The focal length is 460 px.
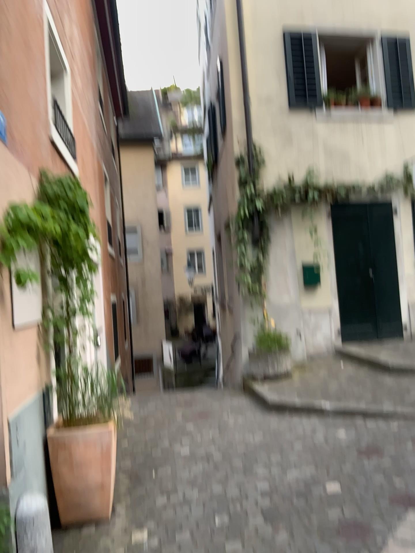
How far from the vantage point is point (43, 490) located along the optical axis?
2.78 m

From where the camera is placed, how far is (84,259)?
337cm

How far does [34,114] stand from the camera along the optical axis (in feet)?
11.1

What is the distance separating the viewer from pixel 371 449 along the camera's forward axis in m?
3.48

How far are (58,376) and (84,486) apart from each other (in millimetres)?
732

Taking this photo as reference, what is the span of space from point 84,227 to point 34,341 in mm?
966

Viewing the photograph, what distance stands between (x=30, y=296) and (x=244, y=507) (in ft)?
6.01

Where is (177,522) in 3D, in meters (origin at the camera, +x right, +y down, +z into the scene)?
(-0.19, 1.51, 2.82)

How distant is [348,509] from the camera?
2689 mm

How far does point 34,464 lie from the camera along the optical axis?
2.56m

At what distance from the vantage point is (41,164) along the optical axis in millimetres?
3428

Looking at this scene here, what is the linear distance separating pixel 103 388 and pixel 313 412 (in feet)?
7.78

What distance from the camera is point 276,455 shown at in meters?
3.62

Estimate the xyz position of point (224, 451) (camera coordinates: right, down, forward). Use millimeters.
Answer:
(138, 1479, 3885)

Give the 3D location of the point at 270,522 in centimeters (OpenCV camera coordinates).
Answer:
(35, 142, 266)

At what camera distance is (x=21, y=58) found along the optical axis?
3219mm

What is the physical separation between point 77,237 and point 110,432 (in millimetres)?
1347
